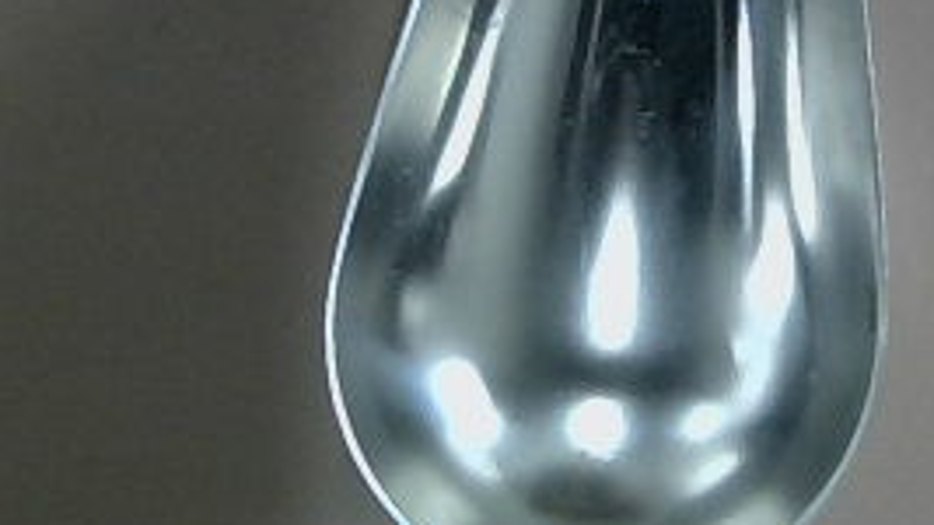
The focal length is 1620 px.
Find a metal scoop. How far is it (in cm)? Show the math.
Pixel: (603, 295)
Opposite edges: (330, 343), (876, 343)
Span in the image = 876 - 330 = 546 px
Real span ≈ 9.7 cm
Distance from the camera = focal length * real span / span in the image = 1620 * 9.7 / 546 = 28.8 cm
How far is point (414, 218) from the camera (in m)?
0.287
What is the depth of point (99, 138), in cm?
31.4
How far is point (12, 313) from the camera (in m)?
0.318
